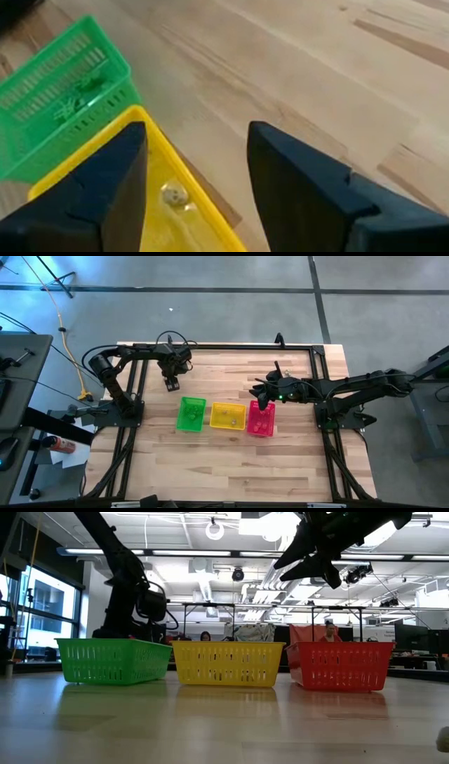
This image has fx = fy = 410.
Question: what correction lines the end effector up with the yellow basket at (x=176, y=219)? horizontal and vertical
[mm]
Answer: left 2; down 161

Question: How far forward must the end effector still travel before its fingertips come level with the yellow basket at (x=176, y=219)? [mm] Leave out the unit.
Answer: 154

Question: what's the side-to-side gap from the fingers to the green basket at (x=56, y=94)
[mm]
Answer: left 129

